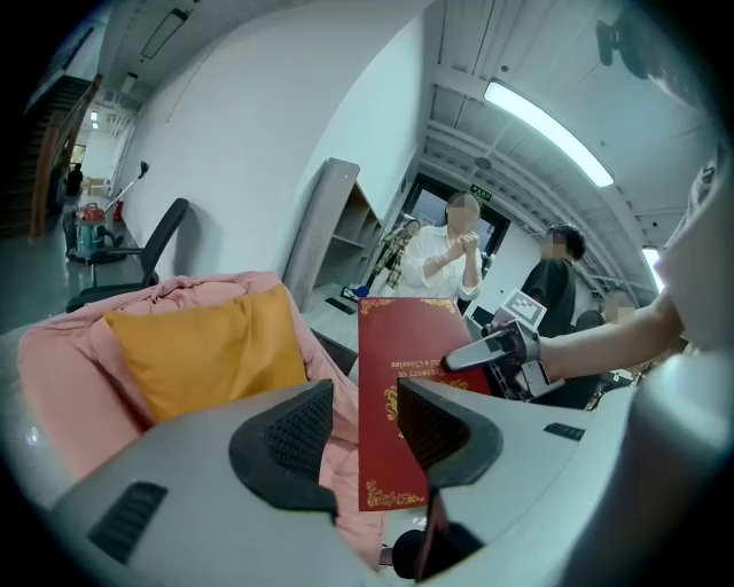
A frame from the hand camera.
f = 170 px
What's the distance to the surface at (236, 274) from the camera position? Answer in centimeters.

42.8 cm.

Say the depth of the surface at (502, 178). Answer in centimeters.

181.6 cm.

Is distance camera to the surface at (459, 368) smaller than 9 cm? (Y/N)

N.

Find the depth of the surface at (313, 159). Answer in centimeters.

49.2 cm.

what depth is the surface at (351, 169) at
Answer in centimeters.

54.2 cm.

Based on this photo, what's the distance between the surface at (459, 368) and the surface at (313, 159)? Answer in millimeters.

690 mm.

